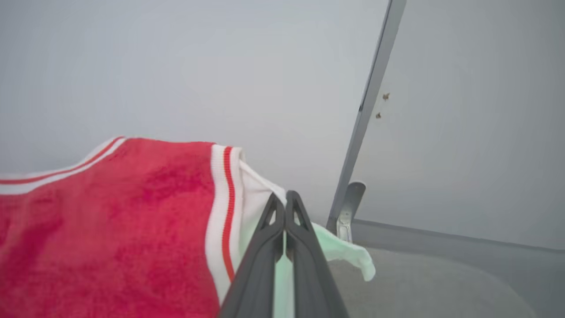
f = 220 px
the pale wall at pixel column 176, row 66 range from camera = 30cm
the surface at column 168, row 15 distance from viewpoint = 26cm
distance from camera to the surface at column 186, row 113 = 35cm
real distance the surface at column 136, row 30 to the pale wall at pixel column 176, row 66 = 6cm
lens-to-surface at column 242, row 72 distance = 30cm
